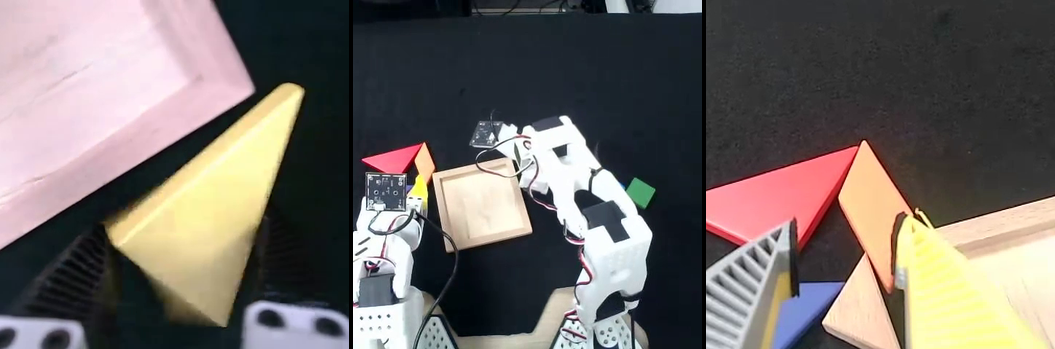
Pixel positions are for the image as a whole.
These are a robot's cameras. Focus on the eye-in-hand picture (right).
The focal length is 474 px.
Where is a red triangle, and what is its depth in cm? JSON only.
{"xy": [775, 203], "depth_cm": 20.9}
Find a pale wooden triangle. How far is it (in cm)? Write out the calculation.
Pixel: (864, 317)
Edge pixels: (828, 332), (886, 311)
Apparent size = √((886 - 828)² + (332 - 311)²) = 62 px
Actual size ≈ 2.3 cm
Depth = focal length · actual size / apparent size = 474 · 2.3 / 62 = 17.6 cm
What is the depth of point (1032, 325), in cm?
17.2
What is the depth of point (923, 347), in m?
0.089
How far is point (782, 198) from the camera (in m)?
0.210
